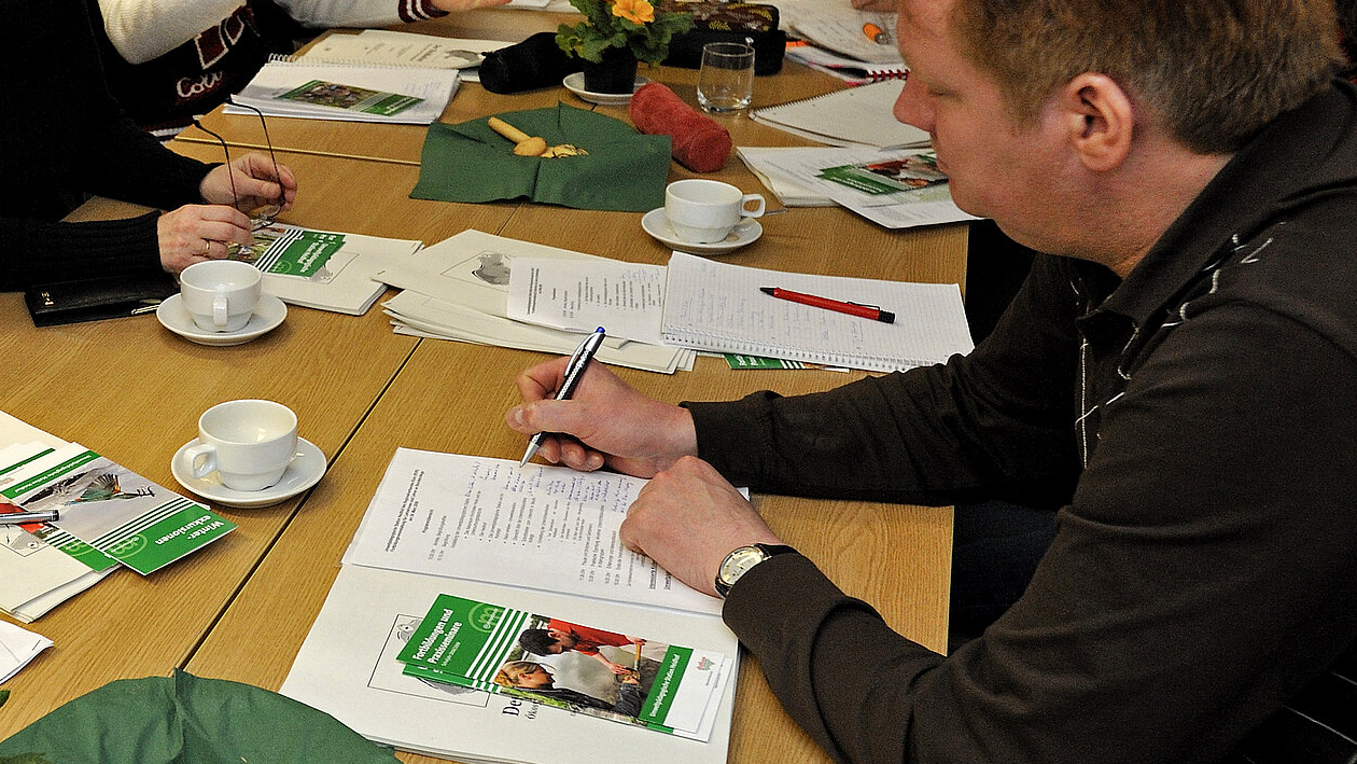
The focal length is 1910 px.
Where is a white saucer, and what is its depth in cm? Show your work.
Pixel: (259, 496)
Opposite edges: (176, 480), (324, 473)
Size in the image = √((324 - 176)² + (480 - 473)²) = 148 px
Actual size ≈ 13.0 cm
Depth = focal length × actual size / size in the image = 1910 × 13.0 / 148 = 167.8 cm
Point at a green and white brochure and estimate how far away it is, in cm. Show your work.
Pixel: (569, 664)
Opposite edges: (416, 635), (717, 693)
Size in the image = √((717 - 416)² + (693 - 635)²) = 307 px
Actual size ≈ 23.0 cm
Depth = focal length × actual size / size in the image = 1910 × 23.0 / 307 = 143.1 cm
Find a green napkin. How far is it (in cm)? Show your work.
Pixel: (553, 178)
Opposite edges: (420, 158), (670, 165)
Size in the image = √((670 - 420)² + (165 - 158)²) = 250 px
Actual size ≈ 31.8 cm
Depth = focal length × actual size / size in the image = 1910 × 31.8 / 250 = 243.0 cm
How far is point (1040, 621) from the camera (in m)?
1.273
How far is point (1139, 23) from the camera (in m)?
1.286
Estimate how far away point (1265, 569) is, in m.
1.206
